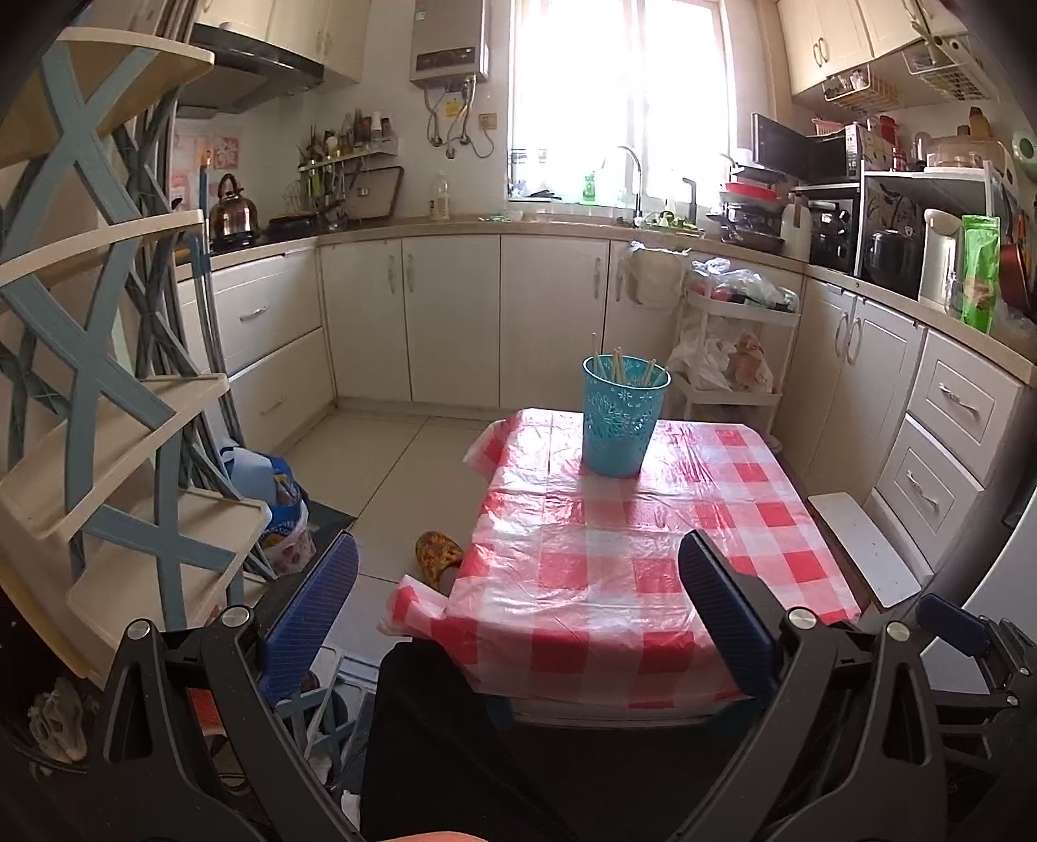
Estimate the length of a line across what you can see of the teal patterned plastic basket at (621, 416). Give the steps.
True span ≈ 10.5 cm
Edge pixels: (584, 412), (655, 424)
Span in pixels = √((655 - 584)² + (424 - 412)²) = 72 px
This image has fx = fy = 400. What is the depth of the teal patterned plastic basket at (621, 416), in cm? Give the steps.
Depth = focal length × true span / span in pixels = 400 × 10.5 / 72 = 58.3 cm
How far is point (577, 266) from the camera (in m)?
1.257
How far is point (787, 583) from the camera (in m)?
0.379
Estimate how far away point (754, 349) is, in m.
1.165
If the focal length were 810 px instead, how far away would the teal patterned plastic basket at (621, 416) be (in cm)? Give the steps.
Depth = focal length × true span / span in pixels = 810 × 10.5 / 72 = 118.1 cm
